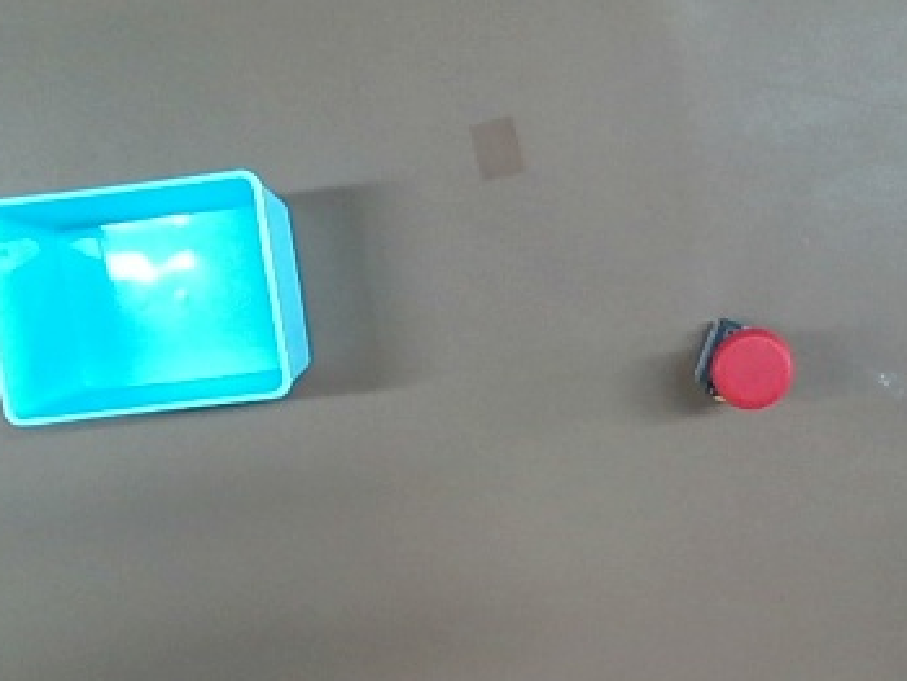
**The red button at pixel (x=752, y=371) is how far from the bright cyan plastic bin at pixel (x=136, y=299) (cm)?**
33.5 cm

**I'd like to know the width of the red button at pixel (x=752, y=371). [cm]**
3.8 cm

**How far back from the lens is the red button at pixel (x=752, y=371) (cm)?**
48.0 cm

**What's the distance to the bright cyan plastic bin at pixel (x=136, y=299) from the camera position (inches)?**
21.7 in

